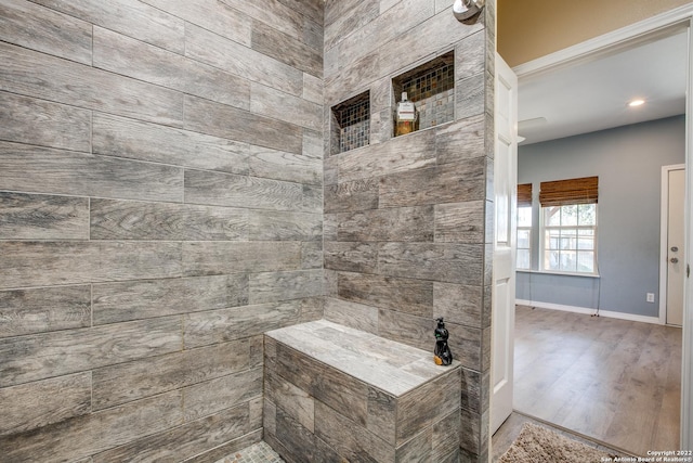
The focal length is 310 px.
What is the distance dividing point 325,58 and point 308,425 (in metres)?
2.24

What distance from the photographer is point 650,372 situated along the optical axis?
2730 mm

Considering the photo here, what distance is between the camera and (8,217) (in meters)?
1.16

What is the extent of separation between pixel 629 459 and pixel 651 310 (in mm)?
3853

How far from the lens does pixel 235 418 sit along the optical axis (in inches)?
66.6

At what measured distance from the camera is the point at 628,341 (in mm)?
3592

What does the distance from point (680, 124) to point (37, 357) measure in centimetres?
669

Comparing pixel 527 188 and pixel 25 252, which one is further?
pixel 527 188

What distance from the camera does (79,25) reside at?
129cm

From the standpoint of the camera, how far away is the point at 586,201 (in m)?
4.90

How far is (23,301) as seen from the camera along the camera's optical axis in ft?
3.90

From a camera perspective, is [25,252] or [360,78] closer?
[25,252]

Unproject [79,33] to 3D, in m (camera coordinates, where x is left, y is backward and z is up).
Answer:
(1.13, -1.29, 0.84)

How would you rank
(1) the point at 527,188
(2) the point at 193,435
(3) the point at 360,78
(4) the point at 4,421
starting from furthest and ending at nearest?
(1) the point at 527,188 > (3) the point at 360,78 > (2) the point at 193,435 > (4) the point at 4,421

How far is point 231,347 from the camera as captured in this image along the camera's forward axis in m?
1.69

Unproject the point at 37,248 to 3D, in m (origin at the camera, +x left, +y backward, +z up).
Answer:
(1.22, -1.21, -0.07)

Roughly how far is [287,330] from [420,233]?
100 cm

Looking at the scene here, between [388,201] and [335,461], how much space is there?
4.15 ft

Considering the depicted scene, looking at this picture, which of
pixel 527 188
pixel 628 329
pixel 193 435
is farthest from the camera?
pixel 527 188

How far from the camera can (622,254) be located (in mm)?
4594

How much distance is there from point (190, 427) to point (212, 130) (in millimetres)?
1529

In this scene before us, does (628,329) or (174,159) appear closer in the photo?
(174,159)

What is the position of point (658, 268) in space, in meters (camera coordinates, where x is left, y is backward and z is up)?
(-4.34, -4.27, -0.51)
